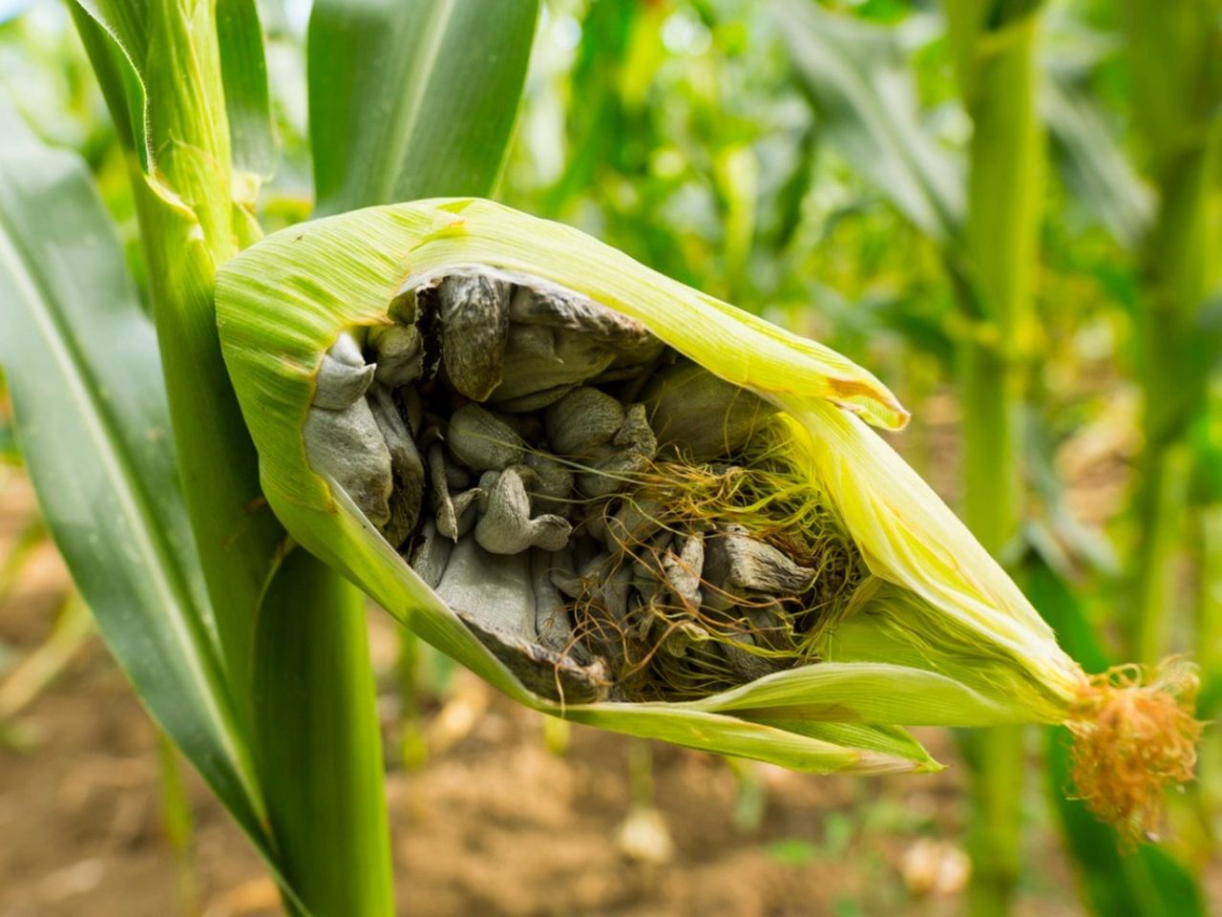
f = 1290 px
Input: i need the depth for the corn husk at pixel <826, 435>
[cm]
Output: Its depth is about 27.7 cm.
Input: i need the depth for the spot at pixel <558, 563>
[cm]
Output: Its depth is about 28.9 cm.
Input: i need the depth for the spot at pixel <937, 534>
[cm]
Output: Its depth is about 27.1 cm.
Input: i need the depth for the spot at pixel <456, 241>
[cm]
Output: Its depth is about 26.6 cm.
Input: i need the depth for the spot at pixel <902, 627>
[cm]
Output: Its depth is about 28.8 cm.
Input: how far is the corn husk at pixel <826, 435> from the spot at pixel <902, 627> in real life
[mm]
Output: Looks like 48 mm.
